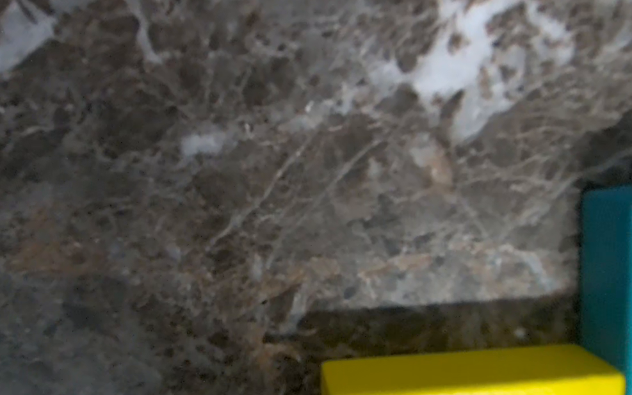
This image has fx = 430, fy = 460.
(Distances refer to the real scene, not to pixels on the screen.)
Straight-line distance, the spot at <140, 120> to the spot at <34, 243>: 3.4 centimeters.
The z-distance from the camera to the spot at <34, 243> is 8.6 centimeters.
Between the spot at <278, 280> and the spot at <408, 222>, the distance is 3.1 centimeters.
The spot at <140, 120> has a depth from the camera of 8.7 centimeters.
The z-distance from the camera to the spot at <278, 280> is 9.4 centimeters.
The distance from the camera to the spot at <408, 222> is 9.6 centimeters.
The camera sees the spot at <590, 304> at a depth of 9.9 centimeters.
